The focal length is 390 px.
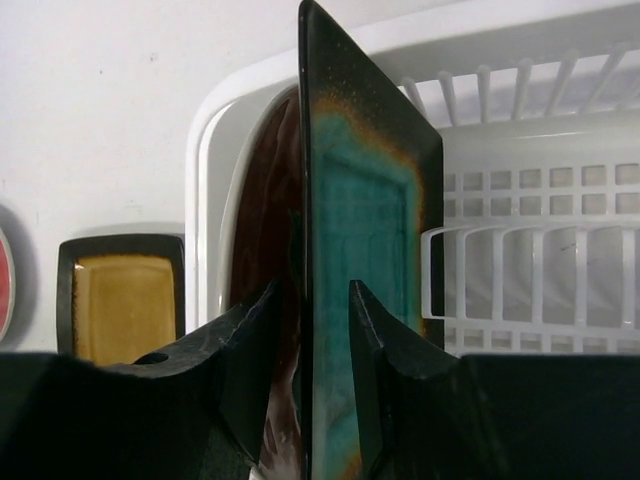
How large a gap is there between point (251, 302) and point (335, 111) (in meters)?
0.079

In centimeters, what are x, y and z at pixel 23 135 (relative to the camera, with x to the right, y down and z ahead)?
(-41.0, -13.6, 52.1)

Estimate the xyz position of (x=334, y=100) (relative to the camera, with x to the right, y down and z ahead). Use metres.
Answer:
(0.002, -0.051, 0.147)

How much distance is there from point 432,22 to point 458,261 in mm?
179

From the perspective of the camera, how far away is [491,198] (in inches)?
11.70

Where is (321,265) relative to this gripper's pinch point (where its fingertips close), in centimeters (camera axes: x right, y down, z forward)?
(0.3, -0.9, -0.7)

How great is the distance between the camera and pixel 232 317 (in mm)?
102

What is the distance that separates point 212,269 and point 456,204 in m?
0.190

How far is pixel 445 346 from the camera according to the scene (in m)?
0.307

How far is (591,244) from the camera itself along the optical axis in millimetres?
271

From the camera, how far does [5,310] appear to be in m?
0.500

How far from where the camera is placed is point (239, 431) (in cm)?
8.9

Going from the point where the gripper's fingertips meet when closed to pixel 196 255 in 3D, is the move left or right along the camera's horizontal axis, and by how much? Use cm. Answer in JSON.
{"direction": "left", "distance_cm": 7.2}

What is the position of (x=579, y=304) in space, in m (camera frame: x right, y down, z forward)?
(0.176, 0.047, 0.273)

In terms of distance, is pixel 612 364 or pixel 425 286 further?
pixel 425 286

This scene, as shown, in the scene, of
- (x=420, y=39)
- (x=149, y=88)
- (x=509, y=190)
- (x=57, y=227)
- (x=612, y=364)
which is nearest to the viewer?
(x=612, y=364)

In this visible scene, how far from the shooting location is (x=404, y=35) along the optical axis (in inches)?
7.30

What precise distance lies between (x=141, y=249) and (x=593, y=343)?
16.08 inches

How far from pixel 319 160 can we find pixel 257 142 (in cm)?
2.7

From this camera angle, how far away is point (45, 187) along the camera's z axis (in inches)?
19.81

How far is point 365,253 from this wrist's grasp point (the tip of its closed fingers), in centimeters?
4.1

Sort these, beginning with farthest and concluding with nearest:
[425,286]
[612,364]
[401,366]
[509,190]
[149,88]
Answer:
[149,88]
[509,190]
[425,286]
[401,366]
[612,364]

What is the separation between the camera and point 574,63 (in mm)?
195

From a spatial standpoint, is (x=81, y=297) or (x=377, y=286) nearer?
(x=377, y=286)

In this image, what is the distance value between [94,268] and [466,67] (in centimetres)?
44.1

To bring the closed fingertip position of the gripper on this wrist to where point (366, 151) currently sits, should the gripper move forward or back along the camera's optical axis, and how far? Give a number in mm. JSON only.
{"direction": "forward", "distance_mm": 29}

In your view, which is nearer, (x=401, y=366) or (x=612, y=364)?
(x=612, y=364)
